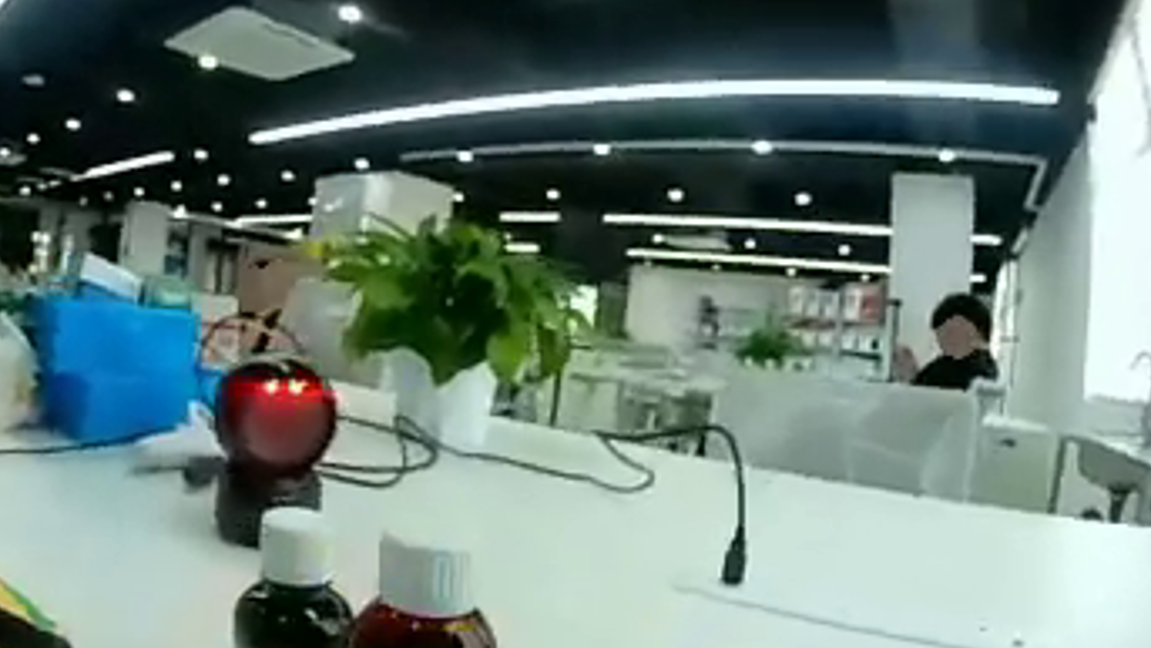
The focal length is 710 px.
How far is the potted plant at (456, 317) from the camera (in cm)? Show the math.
True size ~ 27.6 cm
Edge pixels: (376, 230), (512, 378)
Size in pixels = sqrt((512 - 376)**2 + (378 - 230)**2) = 201 px
Depth = focal length * true size / size in pixels = 710 * 27.6 / 201 = 97.5 cm
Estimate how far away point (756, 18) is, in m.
3.278
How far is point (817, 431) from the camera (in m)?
1.108
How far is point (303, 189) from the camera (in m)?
5.068
